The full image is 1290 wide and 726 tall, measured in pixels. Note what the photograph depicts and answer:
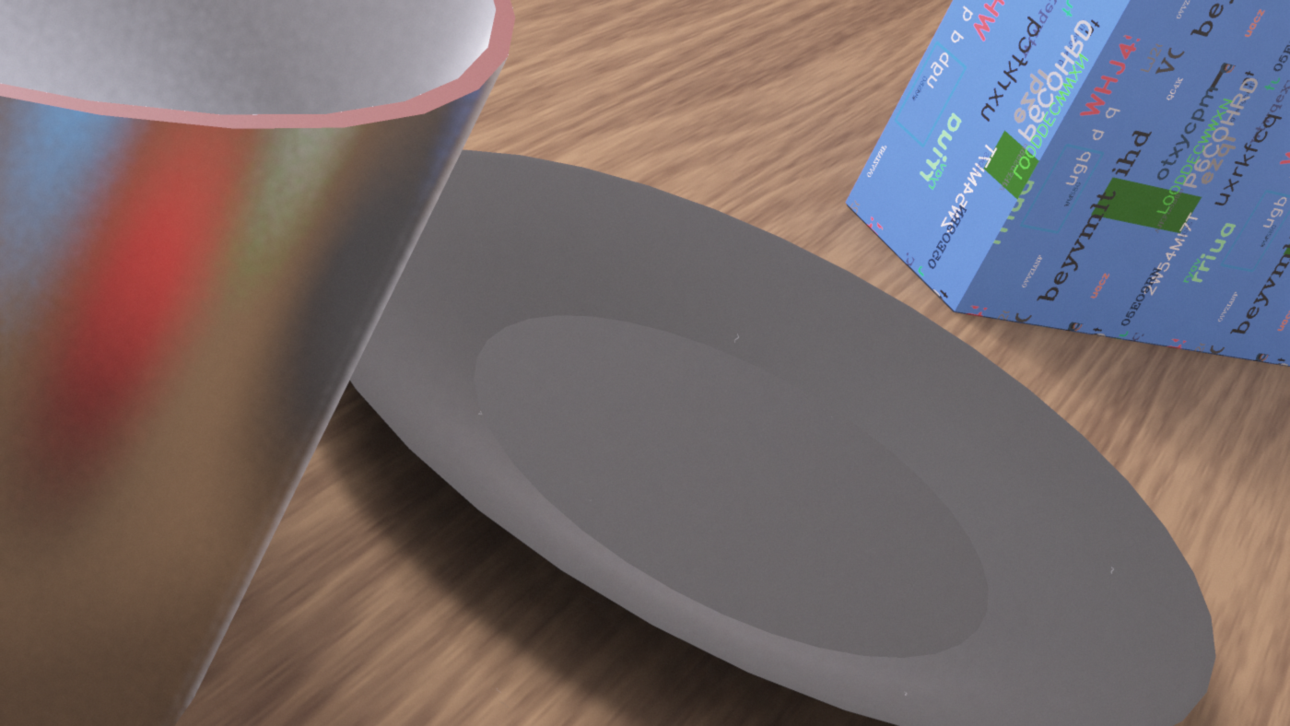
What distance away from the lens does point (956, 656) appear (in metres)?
0.493

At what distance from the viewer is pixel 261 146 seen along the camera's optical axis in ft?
0.918

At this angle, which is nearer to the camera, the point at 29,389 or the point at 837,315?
the point at 29,389

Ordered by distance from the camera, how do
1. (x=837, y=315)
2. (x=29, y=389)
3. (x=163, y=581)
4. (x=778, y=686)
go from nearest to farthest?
1. (x=29, y=389)
2. (x=163, y=581)
3. (x=778, y=686)
4. (x=837, y=315)

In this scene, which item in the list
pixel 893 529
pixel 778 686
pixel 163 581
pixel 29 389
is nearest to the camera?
pixel 29 389

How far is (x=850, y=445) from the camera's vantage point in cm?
56.2

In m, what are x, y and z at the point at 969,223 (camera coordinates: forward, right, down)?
(0.678, 0.089, -0.038)

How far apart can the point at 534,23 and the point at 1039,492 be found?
0.818 feet

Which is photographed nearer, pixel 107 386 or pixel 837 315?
pixel 107 386

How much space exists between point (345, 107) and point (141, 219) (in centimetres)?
12.5

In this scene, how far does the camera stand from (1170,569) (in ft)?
1.778

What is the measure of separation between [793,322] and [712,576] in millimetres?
125

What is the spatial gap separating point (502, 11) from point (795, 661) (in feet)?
0.490

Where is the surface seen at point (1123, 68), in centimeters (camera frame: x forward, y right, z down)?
(65.5, 12.6, -7.8)

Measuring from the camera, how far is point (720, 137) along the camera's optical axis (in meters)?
0.722

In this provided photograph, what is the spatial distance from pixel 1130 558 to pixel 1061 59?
168mm

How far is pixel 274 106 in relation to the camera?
413 mm

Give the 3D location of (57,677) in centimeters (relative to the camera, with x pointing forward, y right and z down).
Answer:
(31.7, -7.5, 4.0)

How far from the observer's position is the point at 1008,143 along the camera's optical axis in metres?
0.670

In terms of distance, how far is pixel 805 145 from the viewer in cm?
75.1

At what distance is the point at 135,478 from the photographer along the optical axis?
30.2 centimetres

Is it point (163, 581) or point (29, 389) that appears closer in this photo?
point (29, 389)

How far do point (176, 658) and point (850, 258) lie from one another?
1.198 ft
